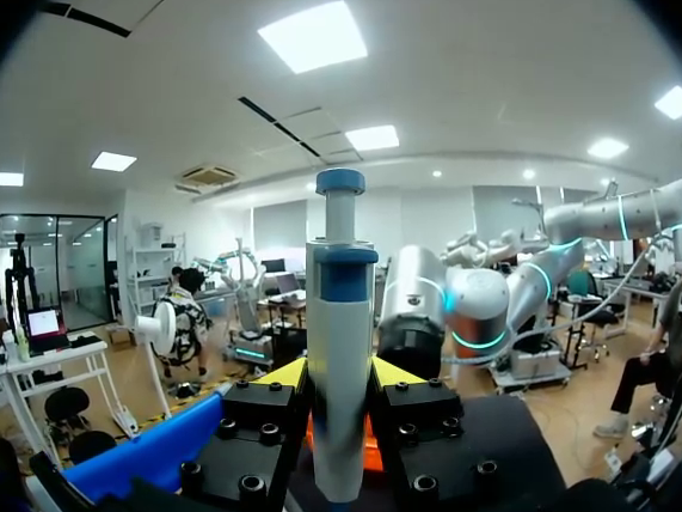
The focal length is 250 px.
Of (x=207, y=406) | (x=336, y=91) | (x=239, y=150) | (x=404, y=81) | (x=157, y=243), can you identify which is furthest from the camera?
(x=157, y=243)

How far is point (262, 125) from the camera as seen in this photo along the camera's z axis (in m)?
2.412

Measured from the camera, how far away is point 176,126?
1.999 metres

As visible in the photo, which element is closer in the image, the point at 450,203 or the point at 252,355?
the point at 252,355

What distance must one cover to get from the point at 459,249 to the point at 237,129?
2.519 m

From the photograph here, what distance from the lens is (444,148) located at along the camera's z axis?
3.265 meters

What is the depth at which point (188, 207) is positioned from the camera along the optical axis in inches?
180.85

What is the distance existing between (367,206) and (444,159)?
2130 mm

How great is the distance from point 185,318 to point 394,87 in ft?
8.687

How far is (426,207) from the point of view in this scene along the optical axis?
4.922 meters

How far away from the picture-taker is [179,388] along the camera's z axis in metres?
1.754

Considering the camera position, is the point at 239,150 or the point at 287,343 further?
the point at 239,150

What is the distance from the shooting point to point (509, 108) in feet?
6.211

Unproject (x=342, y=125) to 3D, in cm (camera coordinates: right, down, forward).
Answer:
(1.9, -148.4, 260.5)

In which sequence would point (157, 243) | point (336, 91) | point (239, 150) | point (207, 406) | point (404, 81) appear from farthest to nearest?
point (157, 243) → point (239, 150) → point (336, 91) → point (404, 81) → point (207, 406)

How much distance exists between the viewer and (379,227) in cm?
516.3

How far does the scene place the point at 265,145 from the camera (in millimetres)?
2928

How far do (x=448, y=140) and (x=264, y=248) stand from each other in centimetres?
477.2

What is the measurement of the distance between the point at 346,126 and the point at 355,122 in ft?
0.402

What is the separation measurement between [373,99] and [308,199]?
3816 mm

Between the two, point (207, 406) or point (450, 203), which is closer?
point (207, 406)

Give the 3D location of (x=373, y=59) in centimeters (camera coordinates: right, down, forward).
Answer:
(25.1, -150.2, 149.5)

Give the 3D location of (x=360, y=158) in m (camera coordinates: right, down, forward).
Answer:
(0.295, -1.492, 3.682)
